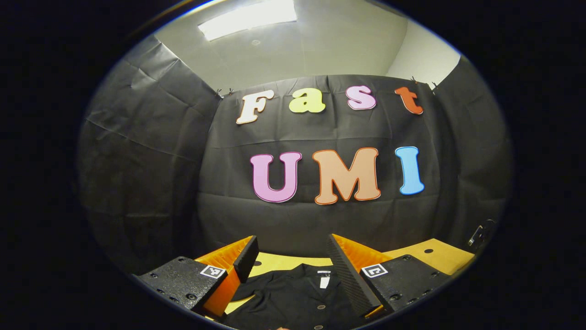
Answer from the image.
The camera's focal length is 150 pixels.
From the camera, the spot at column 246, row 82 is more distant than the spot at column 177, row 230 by 1.453 m.
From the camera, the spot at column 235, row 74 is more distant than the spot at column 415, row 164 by 1.298 m.
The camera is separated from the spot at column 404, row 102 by 0.583 m.
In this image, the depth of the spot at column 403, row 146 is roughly 0.576 m.
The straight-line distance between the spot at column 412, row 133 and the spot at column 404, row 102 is 0.236 m.
